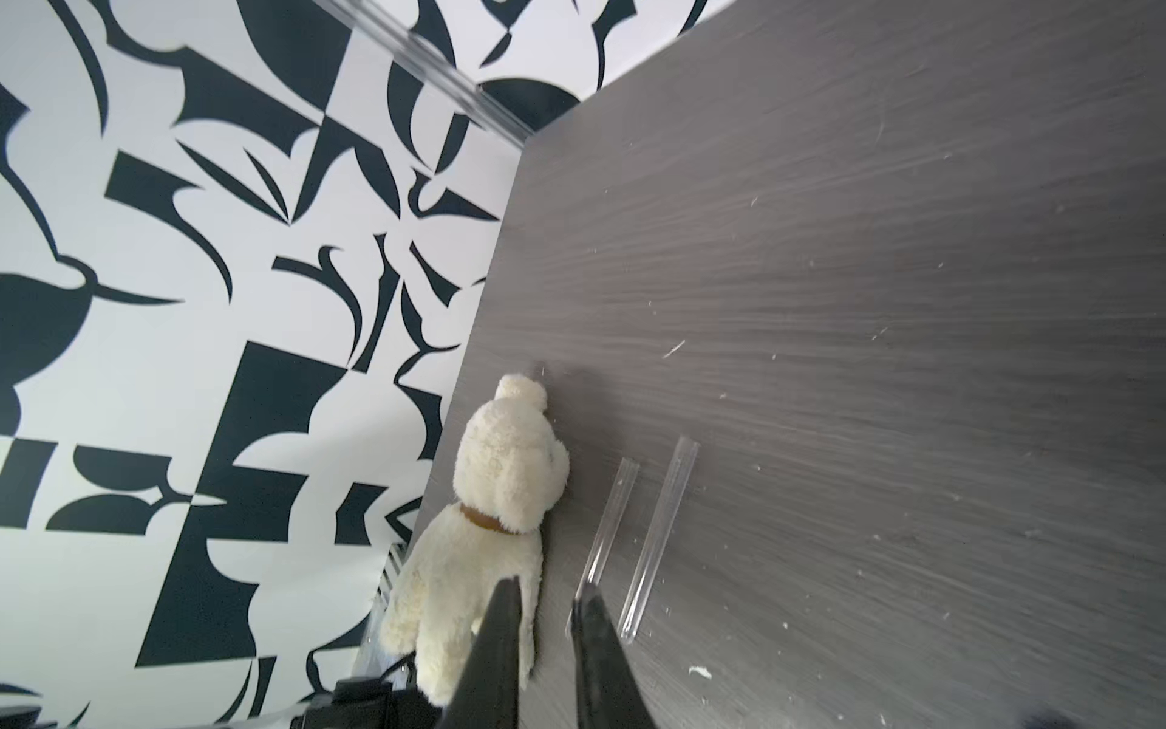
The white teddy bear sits 33.7 cm from the camera.
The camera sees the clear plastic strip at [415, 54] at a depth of 63.7 cm.
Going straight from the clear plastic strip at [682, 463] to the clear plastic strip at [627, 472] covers 5.6 cm.
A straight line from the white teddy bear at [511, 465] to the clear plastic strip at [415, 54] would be 63.8 cm long.
